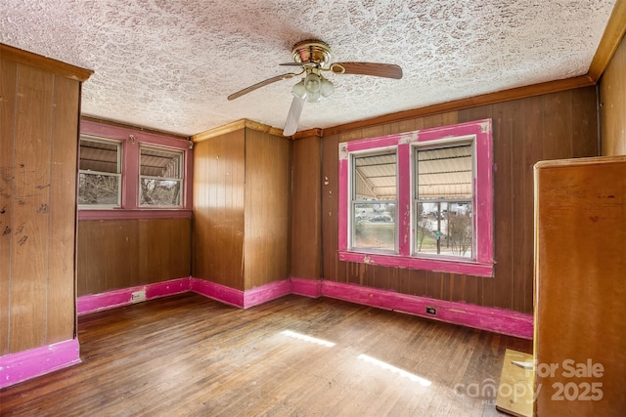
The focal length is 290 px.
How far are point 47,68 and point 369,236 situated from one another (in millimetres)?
3919

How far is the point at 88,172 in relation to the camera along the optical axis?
394 cm

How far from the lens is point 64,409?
1.97 meters

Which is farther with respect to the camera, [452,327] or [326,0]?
[452,327]

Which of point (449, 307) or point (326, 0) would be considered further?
point (449, 307)

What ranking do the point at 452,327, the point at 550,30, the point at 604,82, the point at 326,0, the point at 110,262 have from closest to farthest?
the point at 326,0 < the point at 550,30 < the point at 604,82 < the point at 452,327 < the point at 110,262

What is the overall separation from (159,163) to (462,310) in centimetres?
480

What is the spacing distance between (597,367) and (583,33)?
220 centimetres

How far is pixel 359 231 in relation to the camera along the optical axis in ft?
14.5

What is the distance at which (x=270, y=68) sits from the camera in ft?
8.42

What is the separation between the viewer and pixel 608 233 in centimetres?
130

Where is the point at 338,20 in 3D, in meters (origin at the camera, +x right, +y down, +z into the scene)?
(0.17, -1.23, 1.91)

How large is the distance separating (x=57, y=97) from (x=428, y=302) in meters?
4.36

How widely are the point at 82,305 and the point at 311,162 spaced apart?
12.0 ft

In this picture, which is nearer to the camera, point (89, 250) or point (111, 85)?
point (111, 85)

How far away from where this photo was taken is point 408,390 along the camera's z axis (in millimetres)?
2186

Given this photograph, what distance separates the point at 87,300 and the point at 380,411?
386cm

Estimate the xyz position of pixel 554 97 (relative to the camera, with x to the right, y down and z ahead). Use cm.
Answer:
(242, -112, 294)

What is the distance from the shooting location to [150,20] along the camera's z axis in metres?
1.92

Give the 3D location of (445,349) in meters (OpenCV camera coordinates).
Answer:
(1.27, 1.35, 2.81)

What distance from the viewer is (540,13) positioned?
186cm

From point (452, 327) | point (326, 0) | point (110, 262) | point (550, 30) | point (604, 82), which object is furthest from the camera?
point (110, 262)

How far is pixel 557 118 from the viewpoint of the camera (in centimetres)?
293
